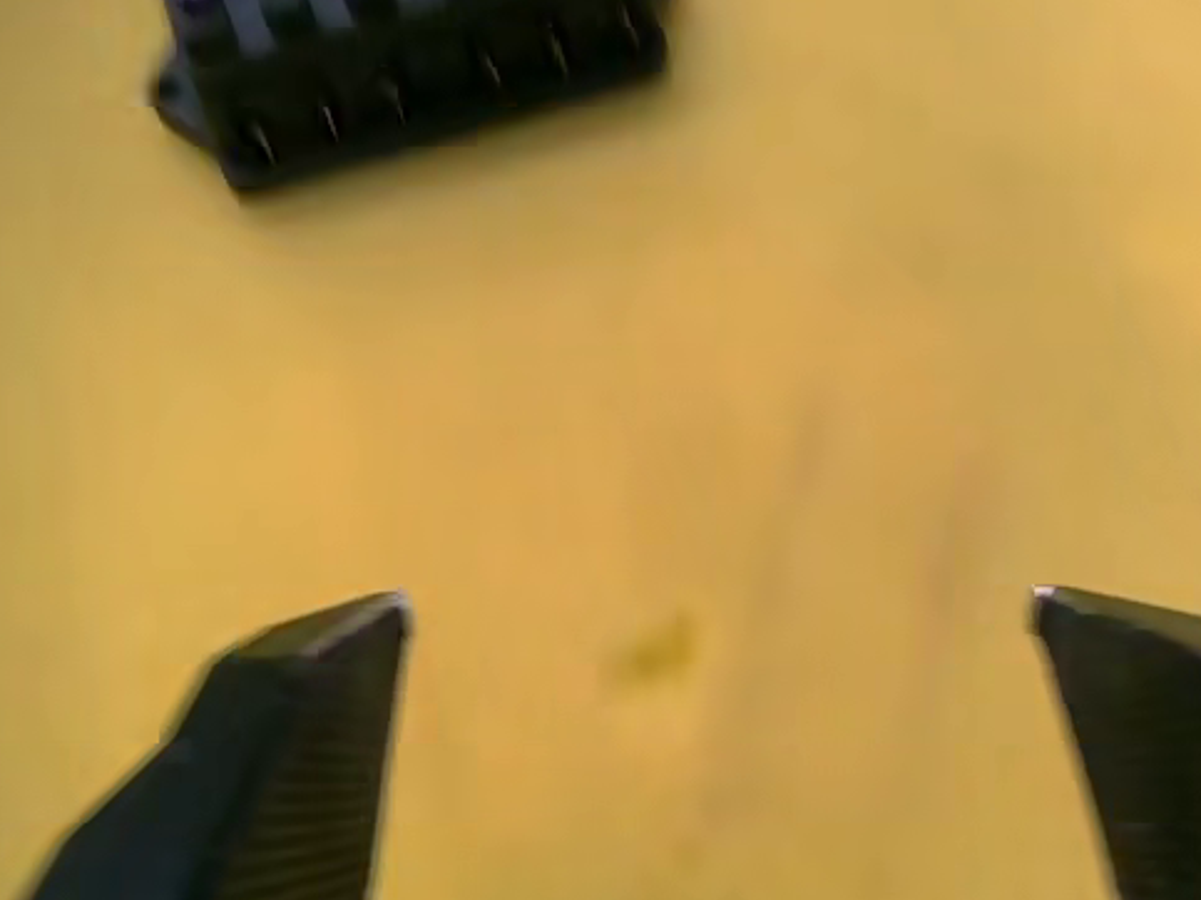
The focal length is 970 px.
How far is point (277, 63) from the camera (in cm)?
18.0
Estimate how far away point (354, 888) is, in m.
0.083
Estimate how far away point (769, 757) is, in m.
0.162
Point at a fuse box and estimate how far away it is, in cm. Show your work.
Location: (409, 36)
Edge pixels: (157, 70), (662, 70)
Apparent span = 662 - 157 = 505 px
Actual span ≈ 10.4 cm
Distance from the camera = focal length × actual span / apparent span = 970 × 10.4 / 505 = 20.0 cm
